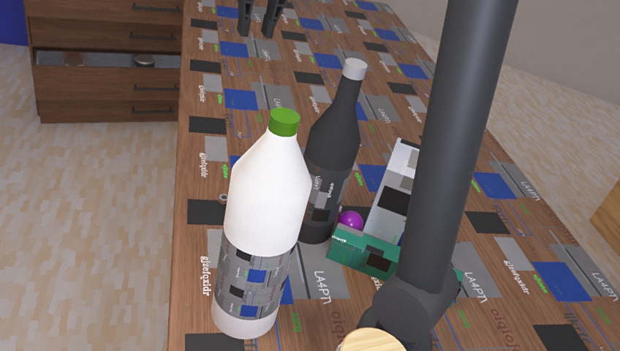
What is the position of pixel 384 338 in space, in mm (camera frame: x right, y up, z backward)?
(79, -175, -540)

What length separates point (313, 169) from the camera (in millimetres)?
731

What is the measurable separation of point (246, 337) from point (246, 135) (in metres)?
0.472

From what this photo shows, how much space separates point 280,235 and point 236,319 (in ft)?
0.503

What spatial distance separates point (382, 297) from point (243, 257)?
171 millimetres

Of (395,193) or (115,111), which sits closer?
(395,193)

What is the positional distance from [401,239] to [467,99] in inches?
14.39

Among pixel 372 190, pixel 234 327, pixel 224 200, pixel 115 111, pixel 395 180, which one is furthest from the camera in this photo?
pixel 115 111

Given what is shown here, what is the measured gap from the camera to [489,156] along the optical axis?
1163 mm

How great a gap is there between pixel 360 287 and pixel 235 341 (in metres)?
0.213

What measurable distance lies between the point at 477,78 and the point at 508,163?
0.771 meters

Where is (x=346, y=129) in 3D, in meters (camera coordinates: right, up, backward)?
(0.051, 0.063, -0.697)

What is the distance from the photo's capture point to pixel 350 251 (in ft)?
2.529

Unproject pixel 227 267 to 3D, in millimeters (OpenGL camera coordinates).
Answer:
(-95, -106, -586)

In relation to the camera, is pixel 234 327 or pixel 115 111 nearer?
pixel 234 327

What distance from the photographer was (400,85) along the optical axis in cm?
136.7

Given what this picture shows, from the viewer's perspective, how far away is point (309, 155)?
72.9cm

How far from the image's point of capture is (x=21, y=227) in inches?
58.68

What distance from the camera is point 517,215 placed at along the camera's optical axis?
0.998 metres

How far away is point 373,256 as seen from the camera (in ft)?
2.494

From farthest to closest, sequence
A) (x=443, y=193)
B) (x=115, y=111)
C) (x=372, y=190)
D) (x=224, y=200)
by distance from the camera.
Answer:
(x=115, y=111)
(x=372, y=190)
(x=224, y=200)
(x=443, y=193)

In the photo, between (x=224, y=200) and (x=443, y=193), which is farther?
(x=224, y=200)

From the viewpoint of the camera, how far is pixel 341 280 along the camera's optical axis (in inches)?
30.09
